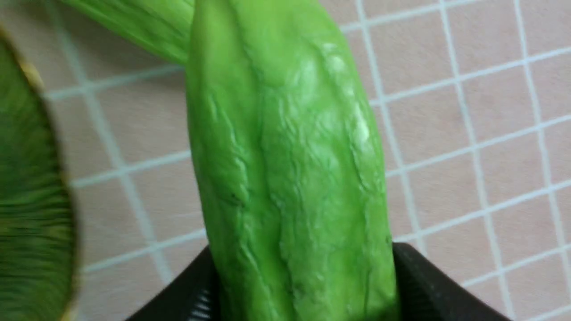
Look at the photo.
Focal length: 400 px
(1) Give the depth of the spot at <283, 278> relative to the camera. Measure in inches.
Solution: 3.0
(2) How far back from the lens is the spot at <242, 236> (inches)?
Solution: 3.0
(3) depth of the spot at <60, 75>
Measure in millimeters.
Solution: 176
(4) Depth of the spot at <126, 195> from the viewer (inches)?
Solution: 7.7
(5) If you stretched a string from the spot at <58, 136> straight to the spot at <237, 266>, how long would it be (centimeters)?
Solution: 14.3
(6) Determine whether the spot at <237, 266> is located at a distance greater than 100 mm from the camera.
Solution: no
